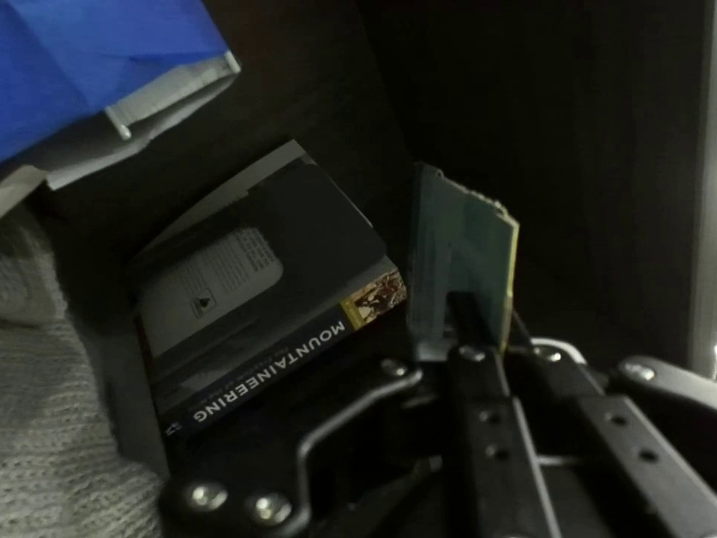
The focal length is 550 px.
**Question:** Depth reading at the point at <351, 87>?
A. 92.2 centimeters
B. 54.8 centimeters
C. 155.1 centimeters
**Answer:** B.

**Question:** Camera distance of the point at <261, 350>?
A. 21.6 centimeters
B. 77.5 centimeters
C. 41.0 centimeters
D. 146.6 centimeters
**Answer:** C.

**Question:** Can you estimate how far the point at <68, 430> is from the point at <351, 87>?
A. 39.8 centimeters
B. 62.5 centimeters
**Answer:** A.

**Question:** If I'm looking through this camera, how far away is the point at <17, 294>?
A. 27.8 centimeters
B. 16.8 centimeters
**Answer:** A.

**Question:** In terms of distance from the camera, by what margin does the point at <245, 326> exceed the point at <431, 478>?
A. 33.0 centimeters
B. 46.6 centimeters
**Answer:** A.

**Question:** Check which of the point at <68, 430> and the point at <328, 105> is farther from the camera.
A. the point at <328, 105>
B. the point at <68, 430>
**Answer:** A.

